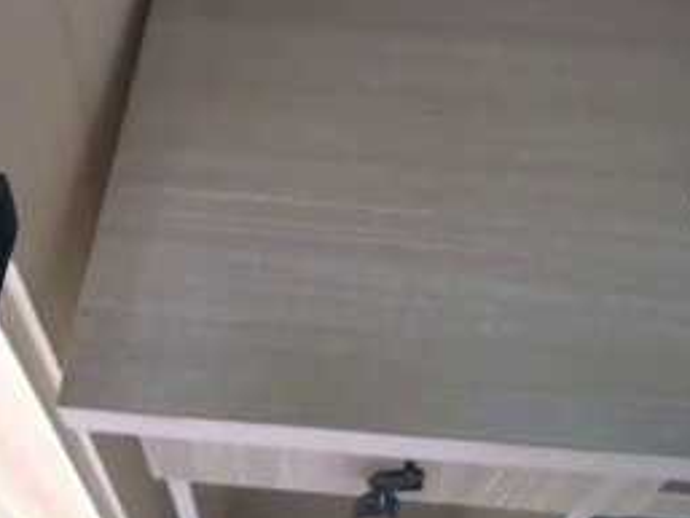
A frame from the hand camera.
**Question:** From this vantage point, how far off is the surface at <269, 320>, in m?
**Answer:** Approximately 0.437 metres.

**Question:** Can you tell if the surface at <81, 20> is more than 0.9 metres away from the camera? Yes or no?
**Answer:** no

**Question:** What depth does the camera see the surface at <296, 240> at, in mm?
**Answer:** About 464 millimetres.

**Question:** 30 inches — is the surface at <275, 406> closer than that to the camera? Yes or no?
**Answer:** yes

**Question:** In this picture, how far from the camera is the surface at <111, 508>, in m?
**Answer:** I'd estimate 0.713 metres.

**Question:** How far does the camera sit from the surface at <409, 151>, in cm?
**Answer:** About 50.3 centimetres.

